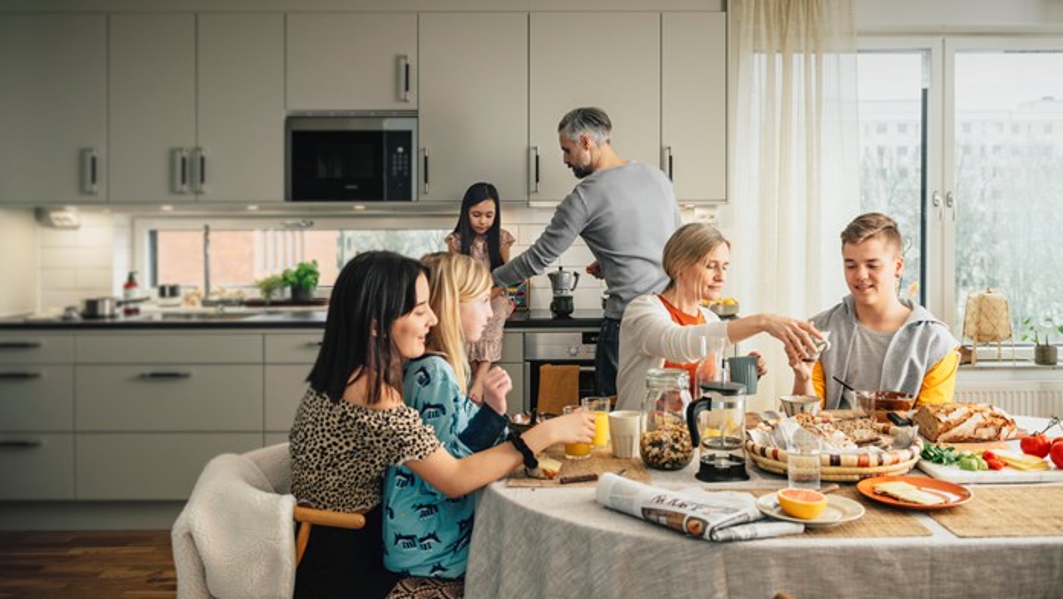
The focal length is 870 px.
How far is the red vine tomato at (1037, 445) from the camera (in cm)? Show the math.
Edge pixels: (1019, 445), (1050, 445)
Physical size: about 6.6 cm
Size in the image = 1050 - 1019 = 31 px
Depth = focal length * physical size / size in the image = 870 * 6.6 / 31 = 185.2 cm
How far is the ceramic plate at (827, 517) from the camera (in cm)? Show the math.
Edge pixels: (757, 508), (865, 512)
Physical size: about 18.3 cm
Size in the image = sqrt((865 - 757)^2 + (512 - 508)^2) = 108 px
Depth = focal length * physical size / size in the image = 870 * 18.3 / 108 = 147.4 cm
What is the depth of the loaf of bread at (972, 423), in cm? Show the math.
Edge pixels: (915, 423), (1015, 420)
Physical size: about 22.6 cm
Size in the image = sqrt((1015 - 915)^2 + (423 - 420)^2) = 100 px
Depth = focal length * physical size / size in the image = 870 * 22.6 / 100 = 196.6 cm
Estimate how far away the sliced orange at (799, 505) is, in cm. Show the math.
Edge pixels: (777, 501), (826, 506)
Physical size: about 8.1 cm
Size in the image = sqrt((826 - 777)^2 + (506 - 501)^2) = 49 px
Depth = focal length * physical size / size in the image = 870 * 8.1 / 49 = 143.8 cm
